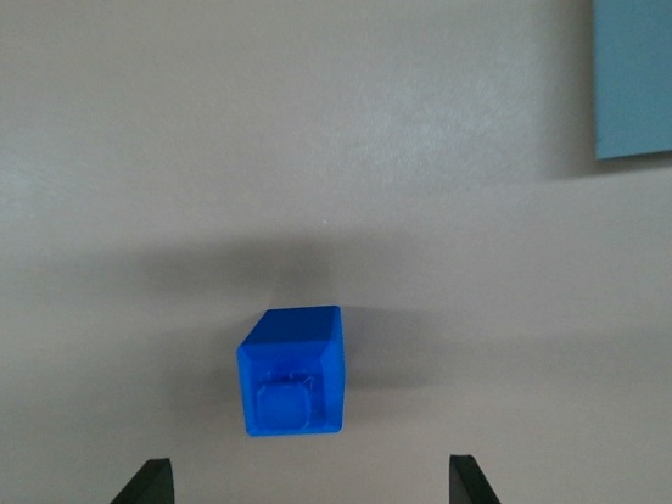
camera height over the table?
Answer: 26.8 centimeters.
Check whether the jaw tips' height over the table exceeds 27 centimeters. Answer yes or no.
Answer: No.
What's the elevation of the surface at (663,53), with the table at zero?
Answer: 6.3 centimeters.
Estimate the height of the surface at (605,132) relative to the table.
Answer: 2.1 centimeters.
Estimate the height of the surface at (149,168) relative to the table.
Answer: 0.0 centimeters.
